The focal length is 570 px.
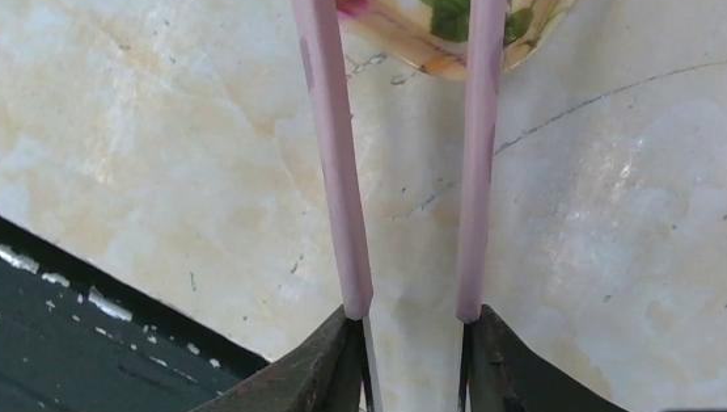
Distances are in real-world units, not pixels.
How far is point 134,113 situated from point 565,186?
124mm

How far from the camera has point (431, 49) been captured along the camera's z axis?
5.59 inches

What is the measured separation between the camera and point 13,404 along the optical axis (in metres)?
0.194

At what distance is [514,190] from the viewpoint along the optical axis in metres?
0.156

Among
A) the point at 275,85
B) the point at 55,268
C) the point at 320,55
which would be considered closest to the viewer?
the point at 320,55

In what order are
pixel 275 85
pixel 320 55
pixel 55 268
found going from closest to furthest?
pixel 320 55 < pixel 275 85 < pixel 55 268

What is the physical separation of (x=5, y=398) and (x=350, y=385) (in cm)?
13.9

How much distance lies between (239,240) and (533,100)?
0.094 metres

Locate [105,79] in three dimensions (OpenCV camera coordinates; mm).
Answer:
(-72, -35, 170)

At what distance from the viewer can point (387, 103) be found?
0.158m

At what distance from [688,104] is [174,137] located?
14.3 centimetres

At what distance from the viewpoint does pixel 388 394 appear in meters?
0.174

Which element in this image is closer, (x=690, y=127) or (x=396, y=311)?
(x=690, y=127)

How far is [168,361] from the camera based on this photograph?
18.2cm

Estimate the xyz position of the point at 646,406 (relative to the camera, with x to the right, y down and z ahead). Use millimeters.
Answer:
(86, 61, 161)

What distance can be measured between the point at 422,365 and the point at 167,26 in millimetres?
121

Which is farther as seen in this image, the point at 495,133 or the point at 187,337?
the point at 187,337

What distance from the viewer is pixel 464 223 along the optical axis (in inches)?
6.10

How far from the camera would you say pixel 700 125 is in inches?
5.68

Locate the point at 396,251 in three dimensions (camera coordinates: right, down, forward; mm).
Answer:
(10, 13, 165)

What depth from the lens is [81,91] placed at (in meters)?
0.172

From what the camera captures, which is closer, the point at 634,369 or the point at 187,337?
the point at 634,369

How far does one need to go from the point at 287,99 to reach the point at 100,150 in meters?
0.058
